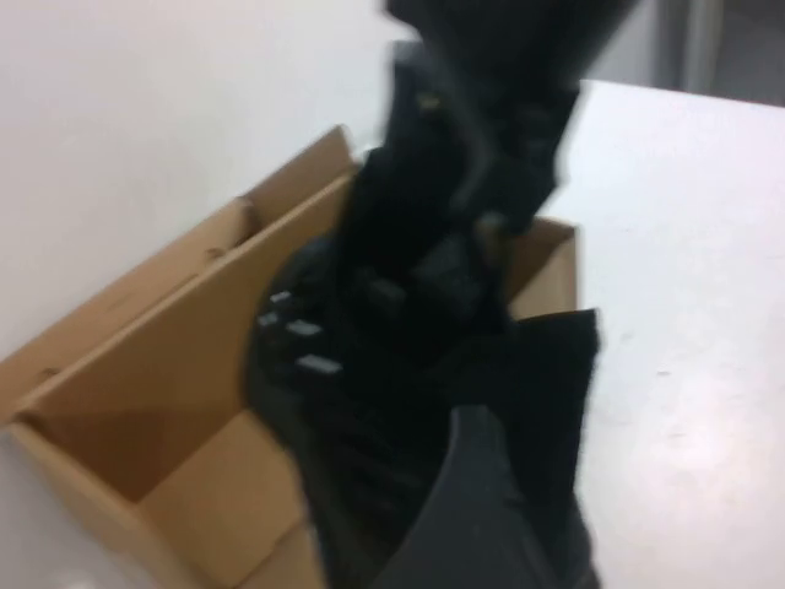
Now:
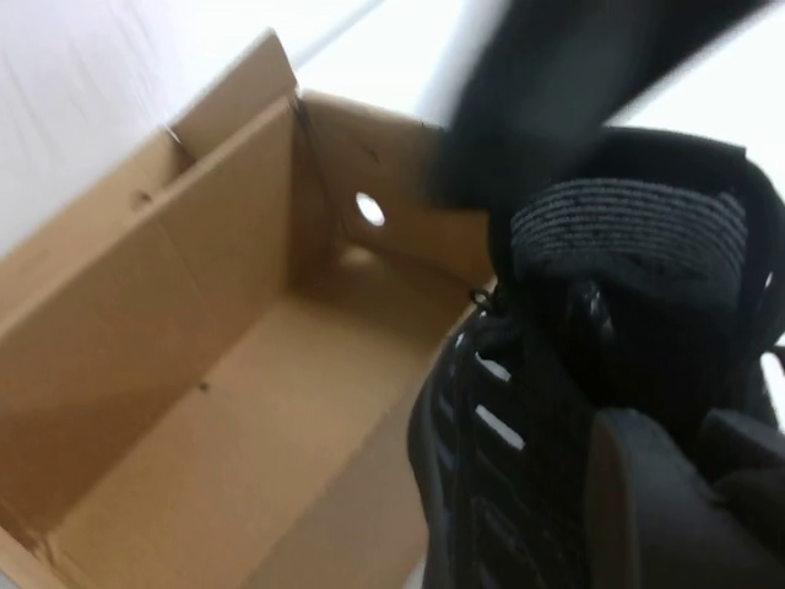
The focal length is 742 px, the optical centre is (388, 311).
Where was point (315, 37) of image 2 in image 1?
[366, 128]
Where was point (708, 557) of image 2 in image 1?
on the gripper
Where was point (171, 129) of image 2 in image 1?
[246, 199]
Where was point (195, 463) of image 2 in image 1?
[255, 470]
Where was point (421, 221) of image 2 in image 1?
hidden
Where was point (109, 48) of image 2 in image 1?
[199, 132]
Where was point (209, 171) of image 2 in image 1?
[282, 232]
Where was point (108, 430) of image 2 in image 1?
[186, 438]
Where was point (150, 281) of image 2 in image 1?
[230, 318]
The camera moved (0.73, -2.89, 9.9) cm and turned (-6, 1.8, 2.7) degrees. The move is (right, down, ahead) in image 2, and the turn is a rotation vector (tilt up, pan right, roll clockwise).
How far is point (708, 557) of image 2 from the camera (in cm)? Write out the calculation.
In image 1: it moves with the camera, so can't triangulate
Depth by eye ≈ 7.0 cm
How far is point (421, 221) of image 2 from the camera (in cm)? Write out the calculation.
In image 1: hidden, so can't triangulate
Depth by eye ≈ 50.7 cm
